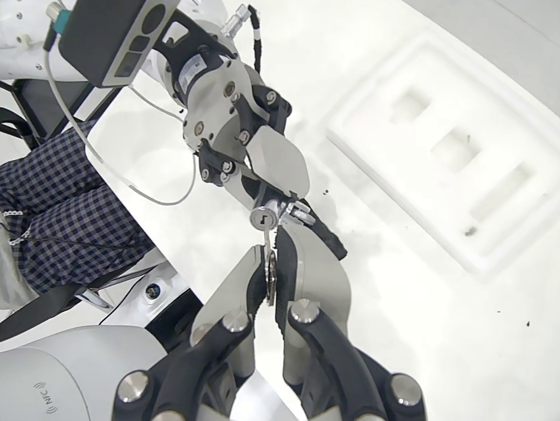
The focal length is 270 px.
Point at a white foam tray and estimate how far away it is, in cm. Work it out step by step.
Pixel: (460, 165)
Edge pixels: (378, 68), (542, 224)
Span in pixels = sqrt((542 - 378)**2 + (224 - 68)**2) = 226 px
Physical span ~ 31.4 cm
Distance from the camera = focal length * physical span / span in pixels = 270 * 31.4 / 226 = 37.5 cm
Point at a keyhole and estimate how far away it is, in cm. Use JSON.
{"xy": [263, 219], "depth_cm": 17.0}
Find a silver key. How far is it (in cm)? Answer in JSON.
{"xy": [267, 259], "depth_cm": 11.8}
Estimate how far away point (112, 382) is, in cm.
36.3
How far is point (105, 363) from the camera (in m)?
0.374
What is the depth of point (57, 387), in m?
0.303
